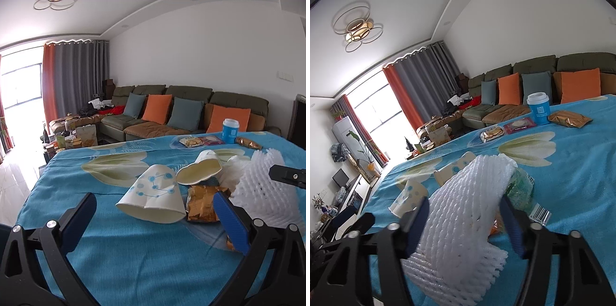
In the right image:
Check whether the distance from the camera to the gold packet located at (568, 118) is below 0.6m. yes
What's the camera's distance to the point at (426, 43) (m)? 2.999m
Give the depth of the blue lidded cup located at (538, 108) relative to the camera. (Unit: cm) 31.5cm
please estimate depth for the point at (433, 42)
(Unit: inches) 124.2in
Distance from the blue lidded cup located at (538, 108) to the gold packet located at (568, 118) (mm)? 80mm
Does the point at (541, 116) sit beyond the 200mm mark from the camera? yes
